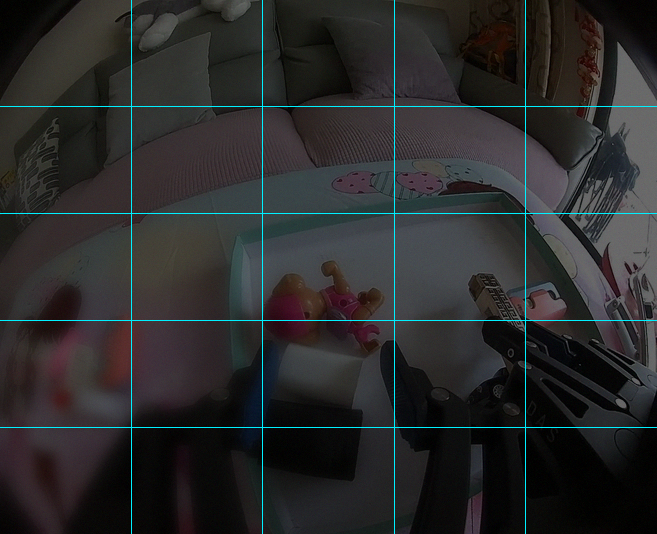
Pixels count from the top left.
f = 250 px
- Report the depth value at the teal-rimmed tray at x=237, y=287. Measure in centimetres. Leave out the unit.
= 17.9
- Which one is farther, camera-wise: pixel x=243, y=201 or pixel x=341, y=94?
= pixel x=341, y=94
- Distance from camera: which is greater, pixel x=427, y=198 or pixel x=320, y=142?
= pixel x=320, y=142
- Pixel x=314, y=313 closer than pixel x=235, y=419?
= no
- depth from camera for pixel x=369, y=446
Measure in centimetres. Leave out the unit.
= 13.2
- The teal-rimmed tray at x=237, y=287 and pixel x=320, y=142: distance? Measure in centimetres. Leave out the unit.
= 38.6
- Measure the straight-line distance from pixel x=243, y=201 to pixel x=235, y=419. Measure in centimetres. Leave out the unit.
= 27.0
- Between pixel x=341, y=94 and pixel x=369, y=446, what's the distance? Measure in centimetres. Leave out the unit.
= 89.1
